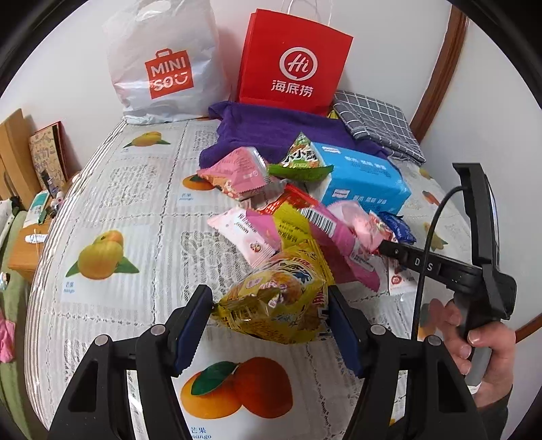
- camera-to-yellow snack bag seen at <278, 301> distance: 0.09 meters
- camera-to-point at <401, 304> distance: 0.20 meters
- camera-to-point at <356, 114> distance: 0.46 meters
- camera-to-point at <164, 291> distance: 0.16 meters
- camera-to-point at <167, 344> distance: 0.07 meters
- camera-to-point at <379, 317> distance: 0.18 meters
- dist the yellow snack bag seen at <278, 301> to the point at <167, 344>: 0.05 meters
- 3D distance between the point at <272, 74> and the point at <379, 317>: 0.48 meters
